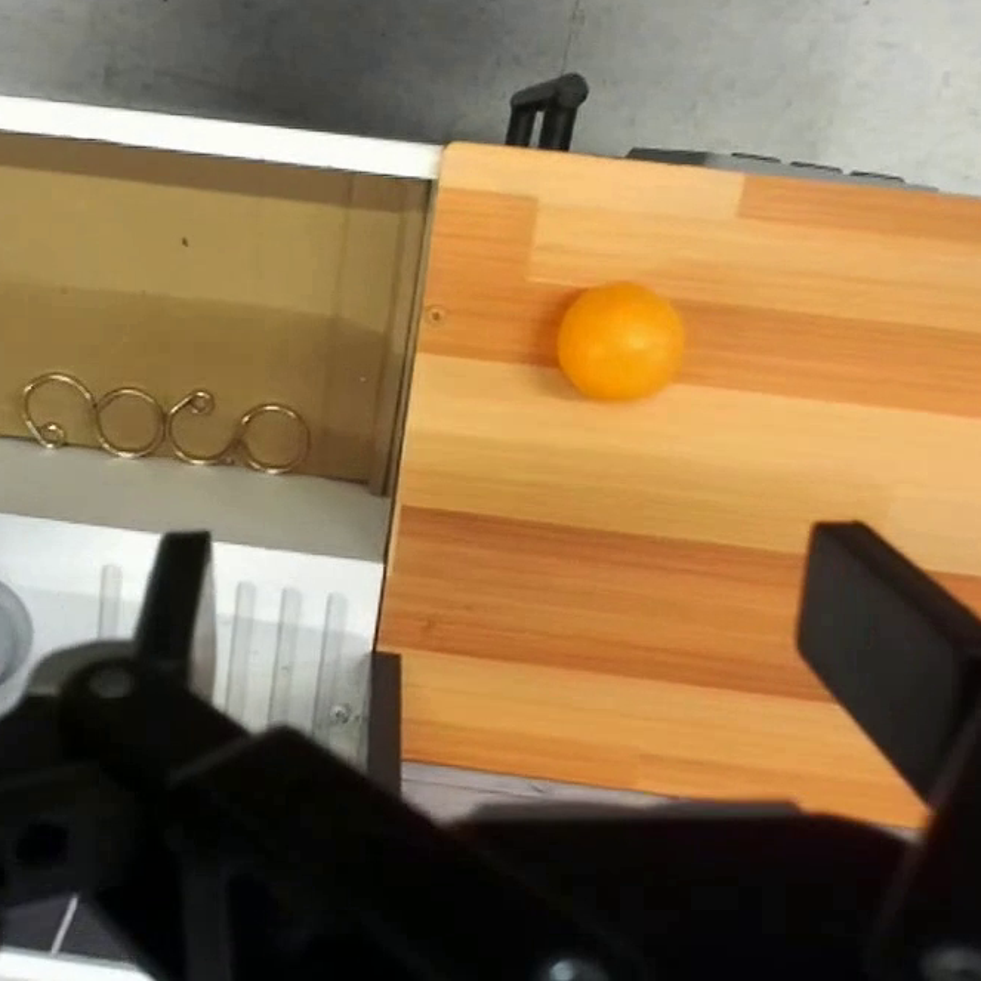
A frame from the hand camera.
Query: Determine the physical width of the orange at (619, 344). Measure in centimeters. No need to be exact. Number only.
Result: 5
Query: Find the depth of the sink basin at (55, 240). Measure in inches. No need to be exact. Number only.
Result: 20
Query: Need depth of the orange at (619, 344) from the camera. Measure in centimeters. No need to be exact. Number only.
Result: 41
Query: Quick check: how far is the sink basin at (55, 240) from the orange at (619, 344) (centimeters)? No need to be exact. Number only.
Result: 26
